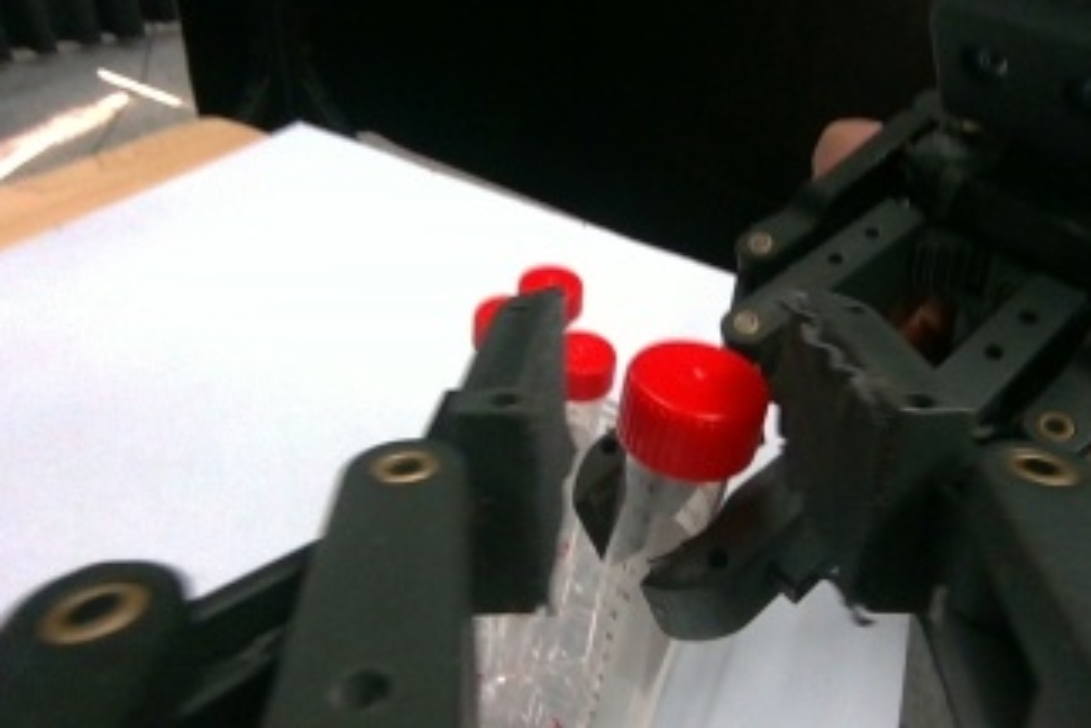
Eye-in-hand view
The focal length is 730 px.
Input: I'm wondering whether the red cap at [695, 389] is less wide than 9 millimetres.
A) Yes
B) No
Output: B) No
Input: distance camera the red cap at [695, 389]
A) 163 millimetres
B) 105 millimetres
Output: B) 105 millimetres
